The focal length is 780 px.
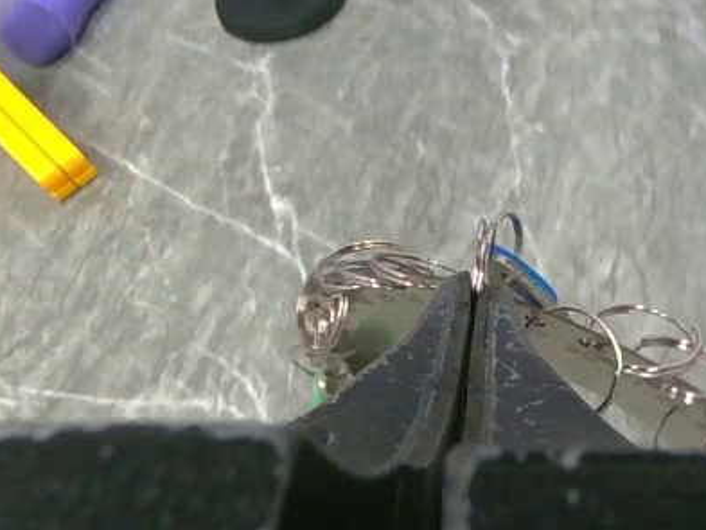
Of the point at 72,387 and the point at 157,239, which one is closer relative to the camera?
the point at 72,387

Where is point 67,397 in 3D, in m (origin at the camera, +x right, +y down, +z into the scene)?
(-0.166, 0.078, 0.513)

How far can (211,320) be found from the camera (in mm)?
516

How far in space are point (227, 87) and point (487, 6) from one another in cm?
21.4

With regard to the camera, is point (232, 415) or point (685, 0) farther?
point (685, 0)

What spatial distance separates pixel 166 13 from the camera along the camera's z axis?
0.686 meters

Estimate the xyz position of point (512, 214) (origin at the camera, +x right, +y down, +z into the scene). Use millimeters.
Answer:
(104, -32, 495)

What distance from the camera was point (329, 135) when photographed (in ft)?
1.876

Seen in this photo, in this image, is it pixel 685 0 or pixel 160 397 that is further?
pixel 685 0

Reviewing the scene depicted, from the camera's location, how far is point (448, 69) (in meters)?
0.578

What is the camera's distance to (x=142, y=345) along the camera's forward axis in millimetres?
520

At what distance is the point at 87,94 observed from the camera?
65.3cm

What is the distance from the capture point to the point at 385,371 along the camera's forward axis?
10.0 centimetres

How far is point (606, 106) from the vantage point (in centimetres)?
52.4

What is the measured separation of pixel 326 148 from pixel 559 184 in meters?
0.170

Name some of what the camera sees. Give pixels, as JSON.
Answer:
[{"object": "keyring", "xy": [642, 349]}, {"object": "blue key", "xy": [529, 275]}]

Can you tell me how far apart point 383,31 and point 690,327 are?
340 mm

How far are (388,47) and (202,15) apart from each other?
0.172m
